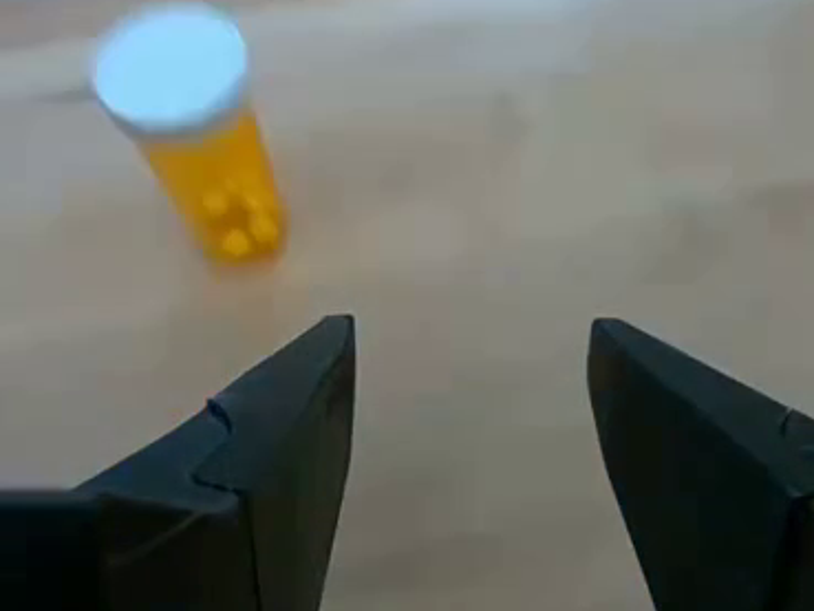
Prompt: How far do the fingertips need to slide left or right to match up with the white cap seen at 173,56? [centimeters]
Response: left: 5.5 cm

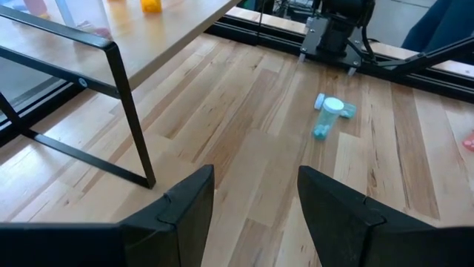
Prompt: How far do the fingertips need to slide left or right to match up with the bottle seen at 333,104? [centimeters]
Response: right: 11.9 cm

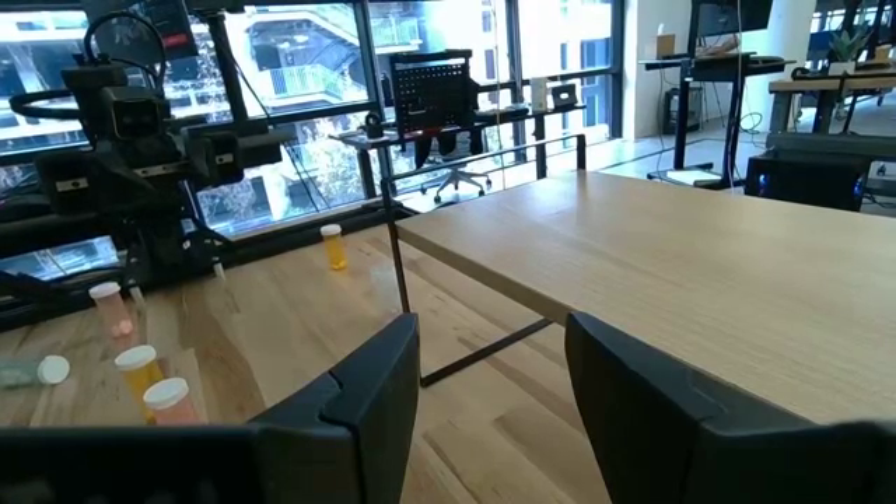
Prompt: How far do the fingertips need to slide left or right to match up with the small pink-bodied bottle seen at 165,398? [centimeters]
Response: left: 20.8 cm

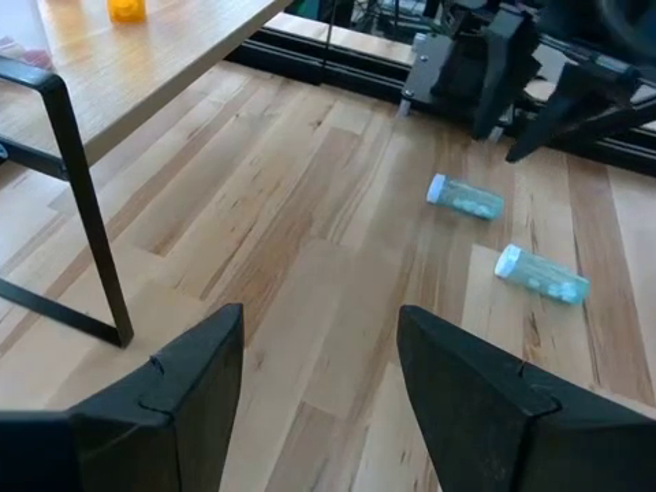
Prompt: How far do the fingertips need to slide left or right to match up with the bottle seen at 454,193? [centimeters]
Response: right: 13.9 cm

